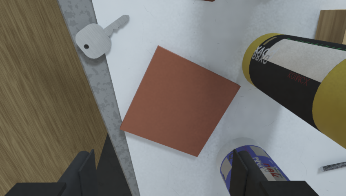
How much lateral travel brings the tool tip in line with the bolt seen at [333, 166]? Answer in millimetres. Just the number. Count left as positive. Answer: -198
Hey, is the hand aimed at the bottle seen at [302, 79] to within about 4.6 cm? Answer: Nope.
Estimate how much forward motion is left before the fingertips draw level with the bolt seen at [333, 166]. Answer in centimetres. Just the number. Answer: 12.9
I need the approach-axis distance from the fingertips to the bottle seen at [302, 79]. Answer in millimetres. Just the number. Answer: 33
